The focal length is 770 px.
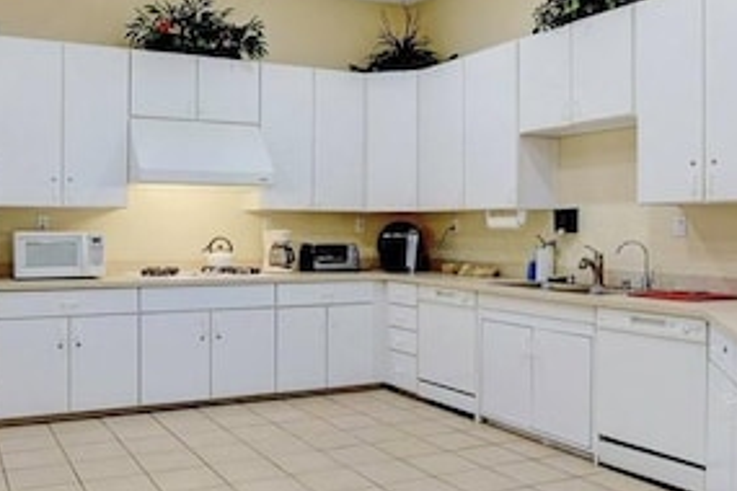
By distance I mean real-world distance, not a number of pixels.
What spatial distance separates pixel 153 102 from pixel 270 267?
1.51 metres

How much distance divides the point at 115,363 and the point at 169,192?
134cm

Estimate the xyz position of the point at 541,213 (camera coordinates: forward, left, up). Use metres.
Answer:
(5.06, -1.10, 0.22)

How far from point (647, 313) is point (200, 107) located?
3109 millimetres

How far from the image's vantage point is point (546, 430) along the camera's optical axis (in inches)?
166

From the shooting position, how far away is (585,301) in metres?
3.94

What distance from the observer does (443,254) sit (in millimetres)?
5998

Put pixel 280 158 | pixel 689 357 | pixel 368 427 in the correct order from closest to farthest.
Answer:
pixel 689 357 → pixel 368 427 → pixel 280 158

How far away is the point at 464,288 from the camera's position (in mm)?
4759

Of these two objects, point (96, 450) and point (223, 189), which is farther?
point (223, 189)

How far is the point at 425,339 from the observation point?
5.18 metres

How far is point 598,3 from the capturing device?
4.30 m

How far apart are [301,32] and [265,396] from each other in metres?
2.80

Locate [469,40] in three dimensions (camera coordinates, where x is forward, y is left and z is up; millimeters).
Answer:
(5734, -733, 1530)

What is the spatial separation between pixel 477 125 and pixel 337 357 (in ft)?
6.08

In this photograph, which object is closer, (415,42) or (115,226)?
(115,226)

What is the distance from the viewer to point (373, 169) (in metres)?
5.81

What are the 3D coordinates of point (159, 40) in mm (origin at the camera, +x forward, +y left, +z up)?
(5080, 1425, 1394)

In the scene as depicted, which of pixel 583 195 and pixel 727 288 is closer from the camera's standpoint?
pixel 727 288

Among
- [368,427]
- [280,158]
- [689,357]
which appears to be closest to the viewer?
[689,357]

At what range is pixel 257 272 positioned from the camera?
18.0 feet

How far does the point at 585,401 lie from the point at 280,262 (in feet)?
8.15

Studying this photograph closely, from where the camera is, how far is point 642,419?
369 cm
